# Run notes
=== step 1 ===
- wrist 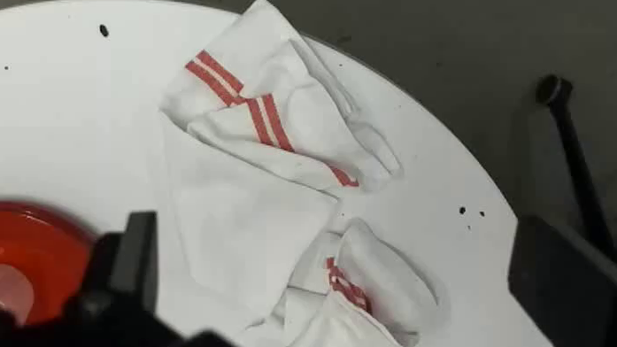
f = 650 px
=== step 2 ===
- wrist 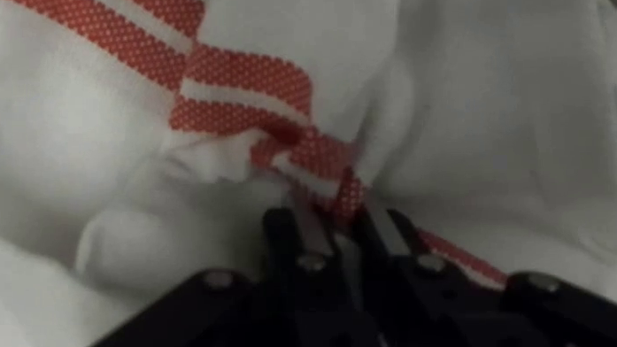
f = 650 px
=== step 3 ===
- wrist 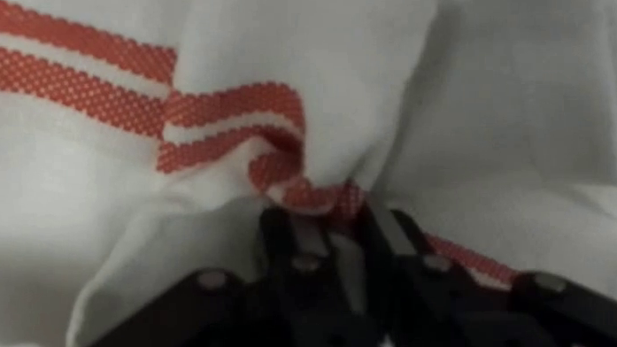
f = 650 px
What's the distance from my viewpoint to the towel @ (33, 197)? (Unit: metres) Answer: Around 0.154 meters
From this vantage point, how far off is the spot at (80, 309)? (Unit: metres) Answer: Around 0.157 meters
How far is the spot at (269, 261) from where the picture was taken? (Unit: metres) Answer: Around 0.142 meters
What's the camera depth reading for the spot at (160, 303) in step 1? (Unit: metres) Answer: Around 0.678 meters
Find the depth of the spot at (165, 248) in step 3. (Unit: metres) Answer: Around 0.158 meters
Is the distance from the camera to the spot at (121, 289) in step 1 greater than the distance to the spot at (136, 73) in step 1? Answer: Nope
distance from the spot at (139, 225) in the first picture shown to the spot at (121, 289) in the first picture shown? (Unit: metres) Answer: Around 0.030 meters
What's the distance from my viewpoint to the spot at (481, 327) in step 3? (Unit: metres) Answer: Around 0.108 meters
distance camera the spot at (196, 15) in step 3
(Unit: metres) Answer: Around 0.141 meters
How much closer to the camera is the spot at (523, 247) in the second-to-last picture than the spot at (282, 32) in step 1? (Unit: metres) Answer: 0.377 meters
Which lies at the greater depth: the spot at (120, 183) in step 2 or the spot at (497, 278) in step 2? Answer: The spot at (497, 278) in step 2
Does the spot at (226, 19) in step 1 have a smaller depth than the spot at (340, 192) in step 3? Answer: Nope
